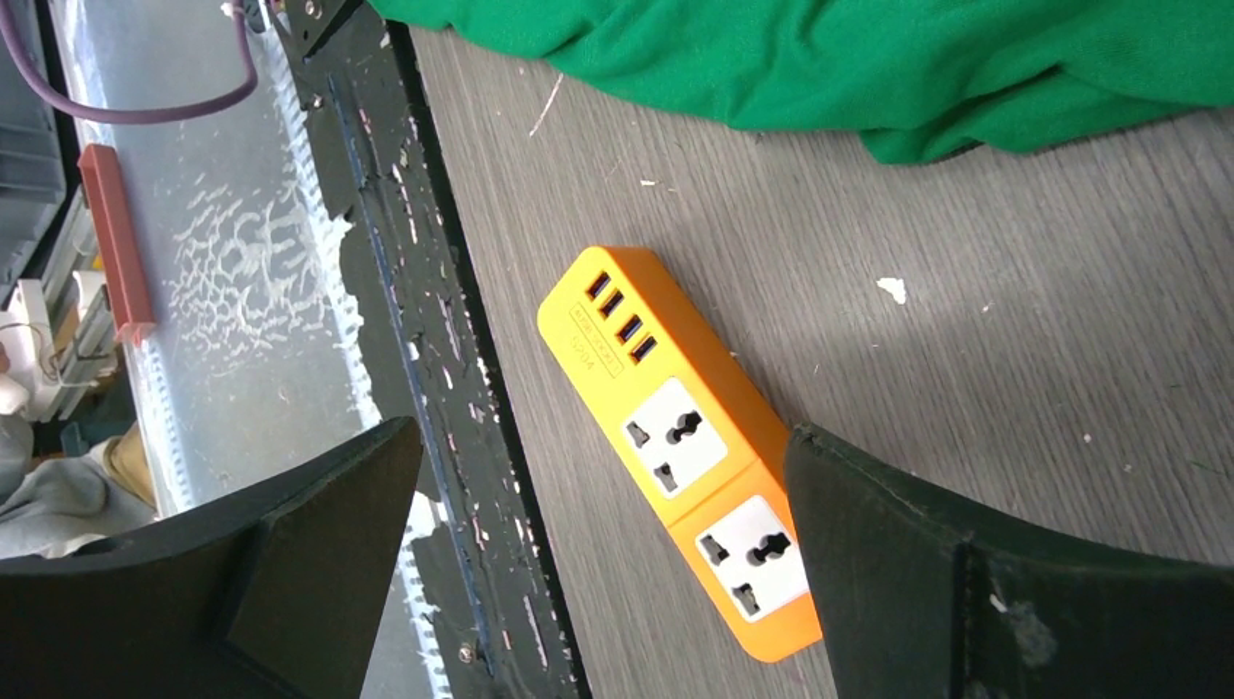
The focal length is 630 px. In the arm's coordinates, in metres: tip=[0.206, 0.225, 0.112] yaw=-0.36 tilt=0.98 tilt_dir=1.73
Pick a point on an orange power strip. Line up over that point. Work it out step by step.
Orange power strip: pixel (691, 425)
Going straight down, the gripper lands at: (746, 395)
Gap right in the picture ≈ -0.017 m
Gap up in the picture ≈ -0.012 m
Picture right, in the arm's axes = (cos(yaw), sin(yaw)) = (cos(-0.36), sin(-0.36)) = (0.936, -0.352)
Picture up, in the arm's axes = (-sin(yaw), cos(yaw)) = (0.352, 0.936)
Move = gap right × picture right + gap up × picture up = -0.017 × (0.936, -0.352) + (-0.012) × (0.352, 0.936) = (-0.020, -0.005) m
New position = tip + move = (0.206, 0.225) + (-0.020, -0.005) = (0.186, 0.220) m
Length of the move = √((-0.020)² + (-0.005)²) = 0.021 m
Lined up before the move (within 0.02 m)? 0.021 ≥ 0.02, so no
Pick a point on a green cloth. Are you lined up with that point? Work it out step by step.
Green cloth: pixel (940, 76)
Going straight down, the gripper lands at: (746, 395)
Gap right in the picture ≈ 0.062 m
Gap up in the picture ≈ 0.088 m
Picture right, in the arm's axes = (cos(yaw), sin(yaw)) = (cos(-0.36), sin(-0.36)) = (0.936, -0.352)
Picture up, in the arm's axes = (-sin(yaw), cos(yaw)) = (0.352, 0.936)
Move = gap right × picture right + gap up × picture up = 0.062 × (0.936, -0.352) + 0.088 × (0.352, 0.936) = (0.089, 0.061) m
New position = tip + move = (0.206, 0.225) + (0.089, 0.061) = (0.295, 0.286) m
Length of the move = √(0.089² + 0.061²) = 0.108 m
Lined up (within 0.02 m)? 0.108 ≥ 0.02, so no
